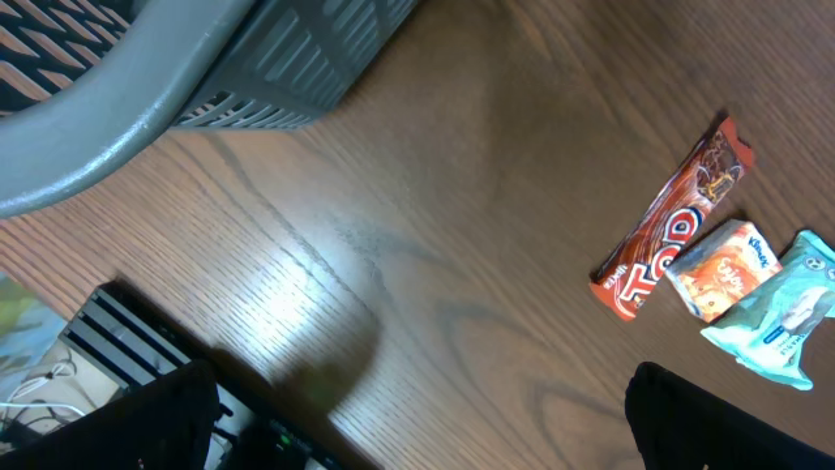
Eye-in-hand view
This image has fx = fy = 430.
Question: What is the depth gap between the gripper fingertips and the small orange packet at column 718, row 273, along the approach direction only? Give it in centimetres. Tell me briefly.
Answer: Still 21.7 centimeters.

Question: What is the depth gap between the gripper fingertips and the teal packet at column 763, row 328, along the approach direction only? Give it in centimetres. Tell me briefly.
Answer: Still 19.9 centimeters.

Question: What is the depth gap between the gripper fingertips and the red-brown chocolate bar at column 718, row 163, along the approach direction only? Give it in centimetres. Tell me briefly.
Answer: Still 25.7 centimeters.

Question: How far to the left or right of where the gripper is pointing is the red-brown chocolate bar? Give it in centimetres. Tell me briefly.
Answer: 23.8 centimeters right, roughly.

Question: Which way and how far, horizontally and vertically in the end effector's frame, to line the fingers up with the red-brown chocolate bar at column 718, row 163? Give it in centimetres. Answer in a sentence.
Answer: Shift 23.8 centimeters right and 2.4 centimeters down.

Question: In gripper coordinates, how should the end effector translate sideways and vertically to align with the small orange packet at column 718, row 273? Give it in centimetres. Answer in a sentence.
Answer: It's 23.7 centimeters right and 10.2 centimeters down in the gripper's frame.

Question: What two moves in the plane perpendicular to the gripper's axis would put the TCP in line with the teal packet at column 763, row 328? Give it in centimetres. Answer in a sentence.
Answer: The alignment correction needed for the teal packet at column 763, row 328 in the tool frame is 27.5 centimeters right and 14.2 centimeters down.

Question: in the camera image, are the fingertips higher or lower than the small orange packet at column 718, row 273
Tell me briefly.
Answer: The fingertips are lower in the camera image.

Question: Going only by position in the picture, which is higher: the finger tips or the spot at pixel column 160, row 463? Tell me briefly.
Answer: The finger tips are higher in the picture.

